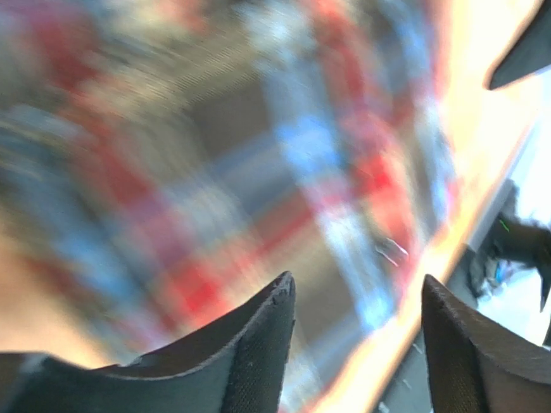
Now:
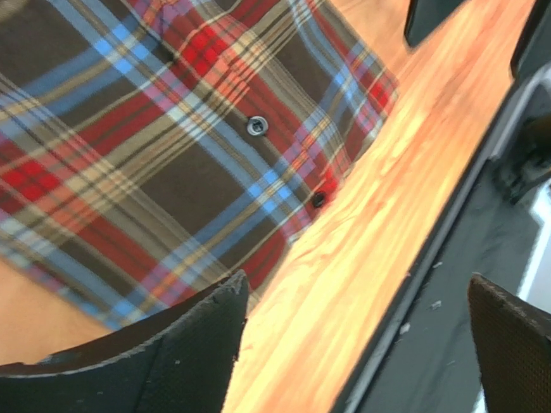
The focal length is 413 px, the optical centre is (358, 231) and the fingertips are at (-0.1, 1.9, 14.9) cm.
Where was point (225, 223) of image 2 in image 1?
[331, 337]
